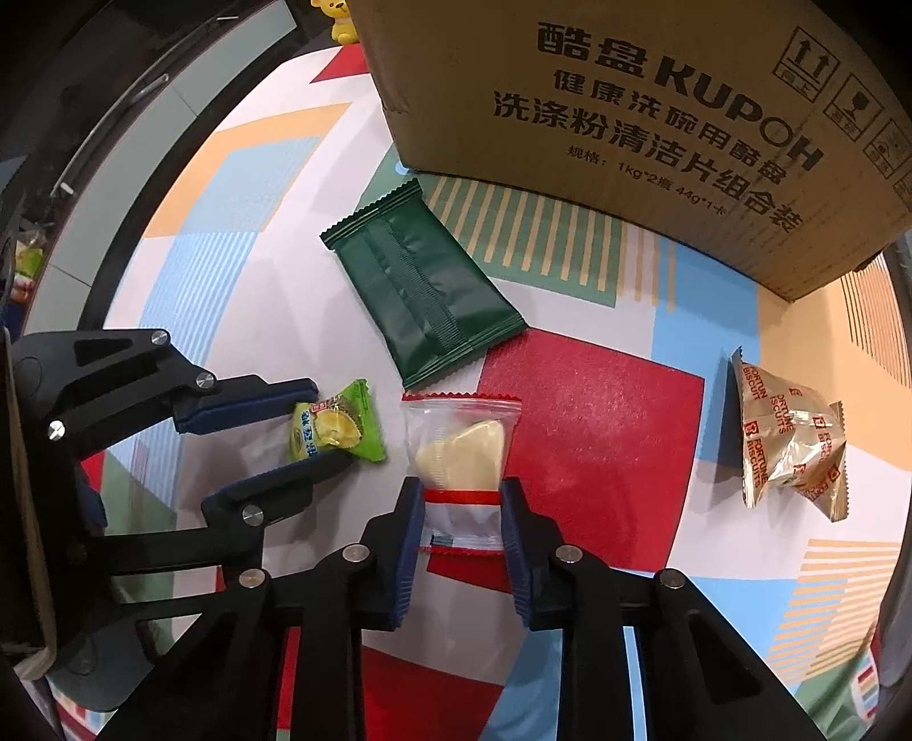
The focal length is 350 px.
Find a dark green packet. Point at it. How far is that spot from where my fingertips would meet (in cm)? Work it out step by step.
Where the fingertips would meet: pixel (464, 489), depth ≈ 12.9 cm
Dark green packet: pixel (422, 285), depth ≈ 13.8 cm
Ahead = object depth - fingertip depth = 13.8 - 12.9 = 0.9 cm
Right of the fingertips ≈ -1.7 cm
Down from the fingertips ≈ -8.0 cm
Distance = √(ahead² + right² + down²) = √(0.9² + (-1.7)² + (-8.0)²) = 8.2 cm
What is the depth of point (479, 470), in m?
0.120
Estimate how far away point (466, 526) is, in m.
0.120
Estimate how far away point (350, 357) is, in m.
0.146
